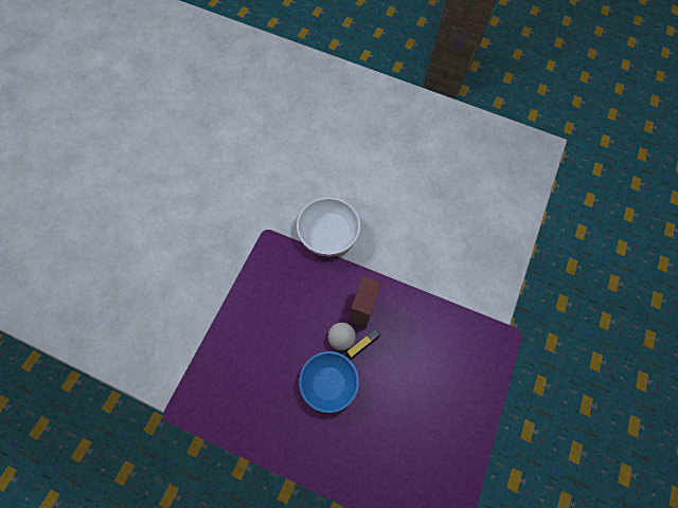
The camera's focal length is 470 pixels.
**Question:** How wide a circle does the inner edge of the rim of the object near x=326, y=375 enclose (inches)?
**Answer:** ~3.2 in

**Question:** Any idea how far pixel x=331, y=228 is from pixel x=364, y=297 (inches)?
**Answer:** ~6.8 in

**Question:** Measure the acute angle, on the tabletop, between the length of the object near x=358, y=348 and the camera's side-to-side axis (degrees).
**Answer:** ~38 degrees

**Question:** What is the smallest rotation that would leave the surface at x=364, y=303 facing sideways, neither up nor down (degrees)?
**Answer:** ~90 degrees

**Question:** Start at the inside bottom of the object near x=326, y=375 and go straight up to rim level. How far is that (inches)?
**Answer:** ~0.8 in

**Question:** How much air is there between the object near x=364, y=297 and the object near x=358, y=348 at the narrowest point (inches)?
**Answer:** ~0.5 in

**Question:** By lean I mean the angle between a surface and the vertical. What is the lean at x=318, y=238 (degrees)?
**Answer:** ~90 degrees

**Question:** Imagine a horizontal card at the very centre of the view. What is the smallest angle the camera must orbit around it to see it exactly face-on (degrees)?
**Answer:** ~23 degrees

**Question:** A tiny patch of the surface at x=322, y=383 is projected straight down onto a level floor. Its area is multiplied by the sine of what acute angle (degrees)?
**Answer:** ~90 degrees

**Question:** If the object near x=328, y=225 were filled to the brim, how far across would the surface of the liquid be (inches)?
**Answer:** ~4.0 in

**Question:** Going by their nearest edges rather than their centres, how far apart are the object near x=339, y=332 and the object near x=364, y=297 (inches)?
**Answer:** ~0.4 in

